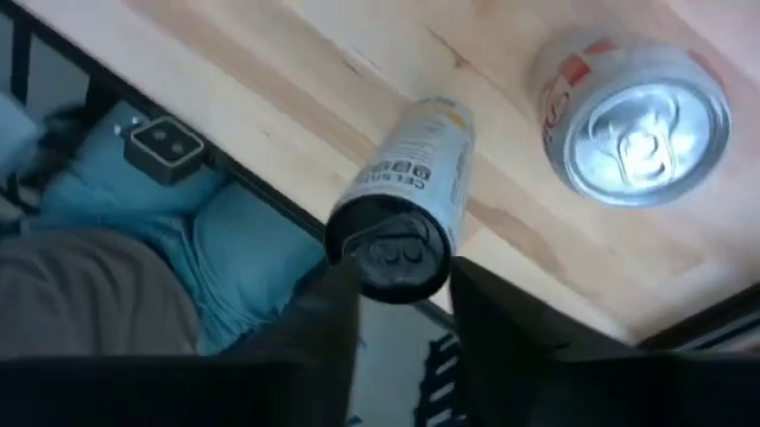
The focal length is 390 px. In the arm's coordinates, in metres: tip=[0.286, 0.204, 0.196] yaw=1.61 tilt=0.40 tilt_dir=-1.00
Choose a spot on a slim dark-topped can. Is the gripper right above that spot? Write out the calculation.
Slim dark-topped can: pixel (407, 203)
Where the gripper would land: (489, 97)
Error right in the picture: about -0.014 m
Error up in the picture: about -0.001 m
Picture right, in the arm's axes = (cos(yaw), sin(yaw)) = (cos(1.61), sin(1.61)) = (-0.039, 0.999)
Picture up, in the arm's axes = (-sin(yaw), cos(yaw)) = (-0.999, -0.039)
Move = error right * picture right + error up * picture up = -0.014 * (-0.039, 0.999) + (-0.001) * (-0.999, -0.039) = (0.002, -0.014) m
Target = tip + move = (0.286, 0.204) + (0.002, -0.014) = (0.288, 0.190) m
Length of the move = sqrt(0.002^2 + (-0.014)^2) = 0.014 m
Lined up (within 0.02 m)? 0.014 < 0.02, so yes
